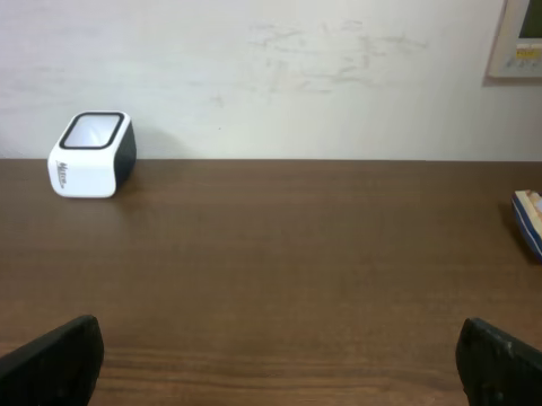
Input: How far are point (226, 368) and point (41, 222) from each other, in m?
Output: 0.325
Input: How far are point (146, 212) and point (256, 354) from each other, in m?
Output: 0.265
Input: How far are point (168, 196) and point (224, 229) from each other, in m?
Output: 0.120
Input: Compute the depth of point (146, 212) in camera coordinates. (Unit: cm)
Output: 47.9
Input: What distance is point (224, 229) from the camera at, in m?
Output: 0.444
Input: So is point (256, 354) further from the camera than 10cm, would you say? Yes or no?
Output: yes
